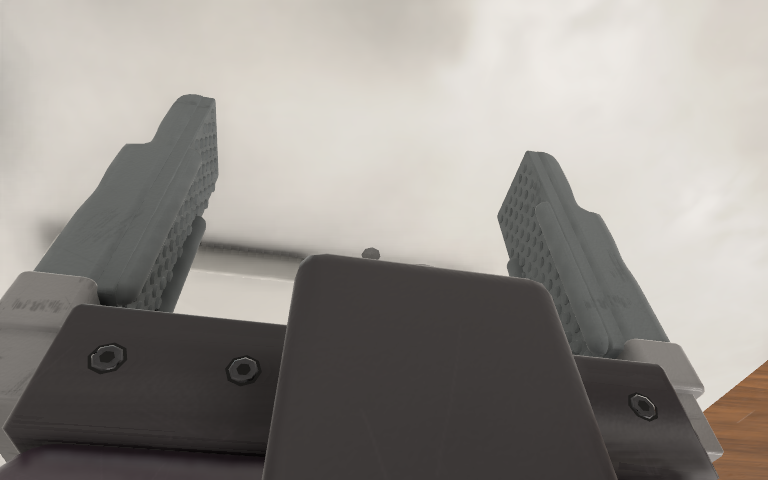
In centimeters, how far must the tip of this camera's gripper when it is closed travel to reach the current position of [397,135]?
7.3

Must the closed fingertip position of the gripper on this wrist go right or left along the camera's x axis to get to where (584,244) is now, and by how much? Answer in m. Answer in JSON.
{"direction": "right", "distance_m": 0.054}

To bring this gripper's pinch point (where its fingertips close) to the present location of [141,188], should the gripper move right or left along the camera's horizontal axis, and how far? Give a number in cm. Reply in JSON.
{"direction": "left", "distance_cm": 4.8}

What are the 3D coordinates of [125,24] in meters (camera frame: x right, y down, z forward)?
(-0.101, -0.084, 0.189)

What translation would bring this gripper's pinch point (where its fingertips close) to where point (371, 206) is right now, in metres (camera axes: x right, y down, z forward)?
(-0.002, 0.007, 0.096)

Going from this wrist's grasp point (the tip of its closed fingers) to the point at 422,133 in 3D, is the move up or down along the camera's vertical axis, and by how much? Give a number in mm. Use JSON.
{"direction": "up", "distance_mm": 24}

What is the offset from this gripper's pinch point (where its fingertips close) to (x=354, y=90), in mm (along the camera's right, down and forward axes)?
(-8, -40, 53)

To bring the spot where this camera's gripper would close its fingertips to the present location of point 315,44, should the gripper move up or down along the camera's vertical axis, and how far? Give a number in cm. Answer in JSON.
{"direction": "up", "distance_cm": 5.4}

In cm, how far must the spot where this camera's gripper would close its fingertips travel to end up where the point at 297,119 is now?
7.7

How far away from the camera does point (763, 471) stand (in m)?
2.726

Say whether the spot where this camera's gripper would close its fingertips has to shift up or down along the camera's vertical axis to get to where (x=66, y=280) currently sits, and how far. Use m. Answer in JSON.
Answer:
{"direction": "down", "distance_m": 0.032}

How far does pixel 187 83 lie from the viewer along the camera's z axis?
0.206 m

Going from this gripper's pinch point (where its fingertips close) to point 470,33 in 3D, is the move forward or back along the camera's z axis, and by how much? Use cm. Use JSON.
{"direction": "forward", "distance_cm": 3.8}

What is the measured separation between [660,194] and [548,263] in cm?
16.1

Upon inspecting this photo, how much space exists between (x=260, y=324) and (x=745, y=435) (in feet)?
10.241

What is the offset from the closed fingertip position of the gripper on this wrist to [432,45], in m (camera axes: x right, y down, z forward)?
(0.024, -0.054, 0.041)

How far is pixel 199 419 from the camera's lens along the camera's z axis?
0.201ft

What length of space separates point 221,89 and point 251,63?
0.019 metres

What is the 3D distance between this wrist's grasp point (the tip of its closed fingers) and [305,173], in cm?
8.9

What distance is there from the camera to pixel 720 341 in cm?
34.0
